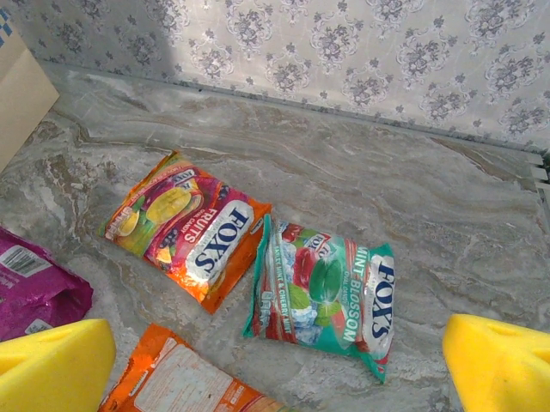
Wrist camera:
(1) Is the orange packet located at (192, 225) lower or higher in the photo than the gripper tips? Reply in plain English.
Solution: In the photo, the orange packet located at (192, 225) appears higher than the gripper tips.
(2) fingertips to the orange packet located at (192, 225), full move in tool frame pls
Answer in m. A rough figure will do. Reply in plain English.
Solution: The fingertips will meet the orange packet located at (192, 225) after a gripper-frame move of 0.09 meters left, 0.09 meters down and 0.24 meters forward.
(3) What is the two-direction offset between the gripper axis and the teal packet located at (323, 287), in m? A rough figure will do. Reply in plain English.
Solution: The in-plane displacement from the gripper axis to the teal packet located at (323, 287) amounts to 0.04 meters right and 0.13 meters down.
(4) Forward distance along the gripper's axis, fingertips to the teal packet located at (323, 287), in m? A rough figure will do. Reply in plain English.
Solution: Along the gripper's pointing direction, the teal packet located at (323, 287) lies ahead of the fingertips by 0.18 meters.
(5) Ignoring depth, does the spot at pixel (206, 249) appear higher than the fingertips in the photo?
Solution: Yes.
